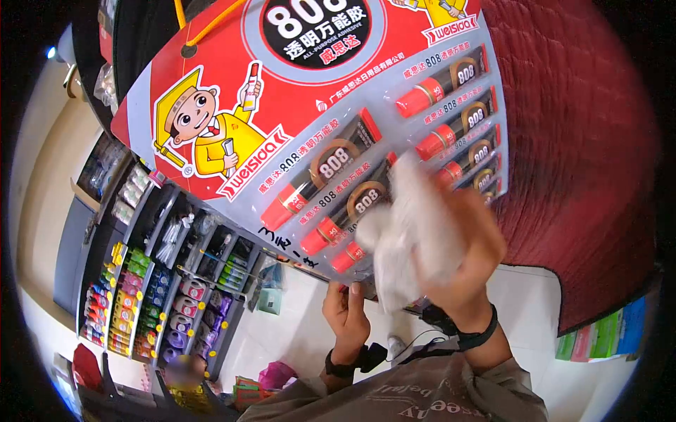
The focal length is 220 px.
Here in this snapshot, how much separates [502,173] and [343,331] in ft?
0.96

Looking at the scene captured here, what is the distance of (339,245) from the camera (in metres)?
0.20

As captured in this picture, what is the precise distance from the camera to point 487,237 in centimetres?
12.4

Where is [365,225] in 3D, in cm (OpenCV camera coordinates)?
(2.1, 0.7, 17.1)

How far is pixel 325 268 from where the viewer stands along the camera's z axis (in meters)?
0.21

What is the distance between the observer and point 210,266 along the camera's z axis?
202.0cm

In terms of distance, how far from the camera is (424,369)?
0.992ft

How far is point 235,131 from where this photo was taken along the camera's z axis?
0.373 feet

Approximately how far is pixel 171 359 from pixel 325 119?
2536 millimetres

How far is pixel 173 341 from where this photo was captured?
137.8 cm

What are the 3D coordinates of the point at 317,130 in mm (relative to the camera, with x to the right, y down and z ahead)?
(-15, -57, 136)

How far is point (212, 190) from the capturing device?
12.7cm

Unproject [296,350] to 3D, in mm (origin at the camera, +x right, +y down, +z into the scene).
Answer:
(-355, 1110, 1525)

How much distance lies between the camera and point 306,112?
12.6cm

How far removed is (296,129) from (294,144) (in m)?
0.01
